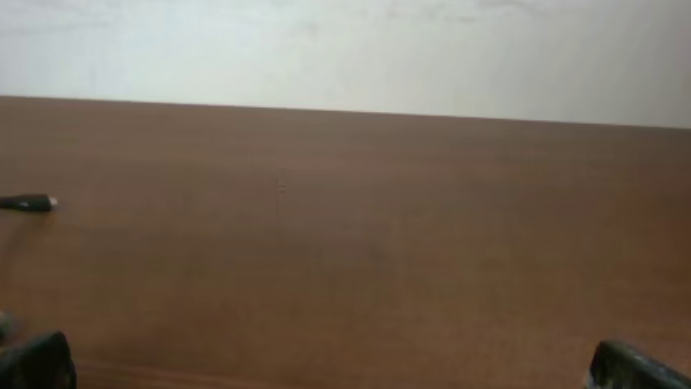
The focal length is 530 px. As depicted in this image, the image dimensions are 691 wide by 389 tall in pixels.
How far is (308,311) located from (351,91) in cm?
32.9

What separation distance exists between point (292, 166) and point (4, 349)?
276 millimetres

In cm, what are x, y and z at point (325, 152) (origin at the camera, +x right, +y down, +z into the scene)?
(-2.1, -4.3, 53.7)

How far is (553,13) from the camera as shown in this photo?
21.55 inches

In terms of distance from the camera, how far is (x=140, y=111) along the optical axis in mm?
612

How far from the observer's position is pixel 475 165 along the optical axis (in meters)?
0.520

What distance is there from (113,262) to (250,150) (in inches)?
7.61

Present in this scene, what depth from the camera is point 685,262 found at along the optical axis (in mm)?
399

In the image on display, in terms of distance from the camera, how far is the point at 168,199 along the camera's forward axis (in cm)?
45.5

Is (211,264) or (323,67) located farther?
(323,67)

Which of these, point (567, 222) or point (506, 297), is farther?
point (567, 222)

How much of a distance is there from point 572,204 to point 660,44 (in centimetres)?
23.4

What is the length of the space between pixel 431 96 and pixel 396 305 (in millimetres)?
319

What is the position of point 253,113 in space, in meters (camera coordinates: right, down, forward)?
(-0.108, -0.096, 0.615)

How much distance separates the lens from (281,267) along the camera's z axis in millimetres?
381

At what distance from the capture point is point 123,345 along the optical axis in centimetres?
31.5

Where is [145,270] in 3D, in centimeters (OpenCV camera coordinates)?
(-14.2, 5.4, 37.4)

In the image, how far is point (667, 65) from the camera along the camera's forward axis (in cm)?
56.7

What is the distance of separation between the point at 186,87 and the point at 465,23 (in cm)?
32.5

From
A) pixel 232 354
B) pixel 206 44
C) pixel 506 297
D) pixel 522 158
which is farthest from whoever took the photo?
pixel 206 44

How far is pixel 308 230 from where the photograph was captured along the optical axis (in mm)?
420

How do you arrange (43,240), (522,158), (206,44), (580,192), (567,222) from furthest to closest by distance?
(206,44) > (522,158) > (580,192) > (567,222) > (43,240)
